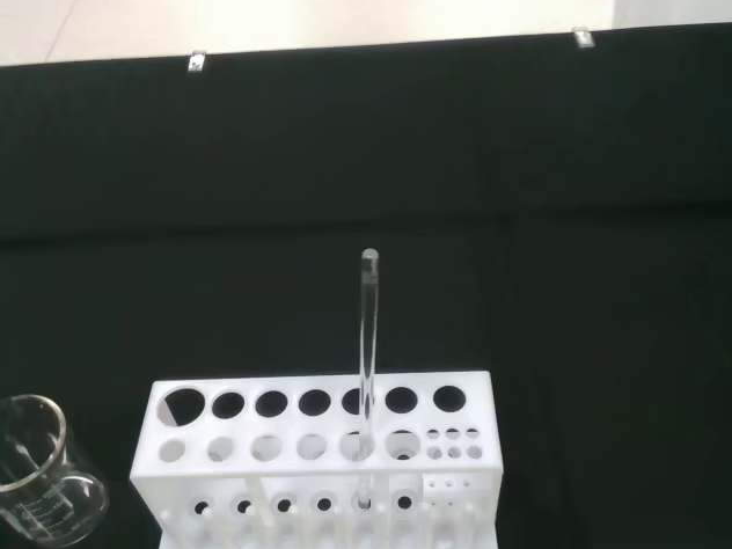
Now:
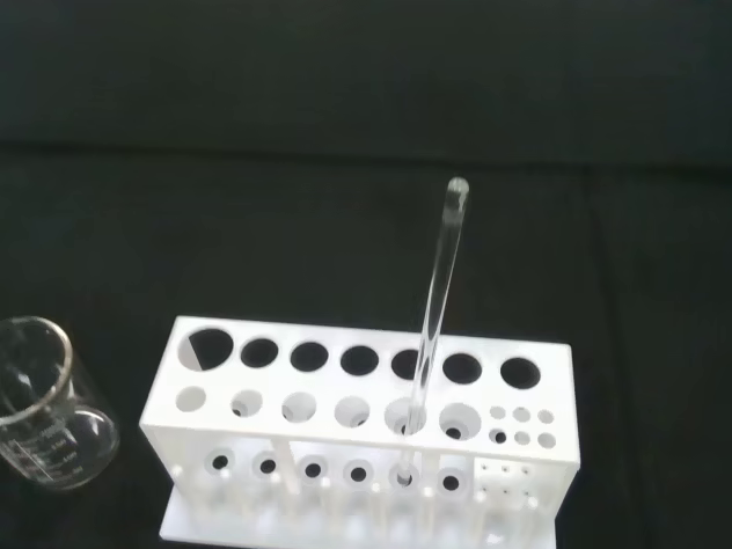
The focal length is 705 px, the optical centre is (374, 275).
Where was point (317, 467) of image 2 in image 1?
[288, 502]
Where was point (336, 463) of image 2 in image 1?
[304, 496]
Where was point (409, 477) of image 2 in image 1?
[368, 501]
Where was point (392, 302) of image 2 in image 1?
[342, 350]
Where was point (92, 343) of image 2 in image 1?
[76, 414]
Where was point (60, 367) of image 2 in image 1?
[55, 437]
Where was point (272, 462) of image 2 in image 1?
[248, 502]
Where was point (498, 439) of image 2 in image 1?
[435, 456]
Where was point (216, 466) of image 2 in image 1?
[198, 511]
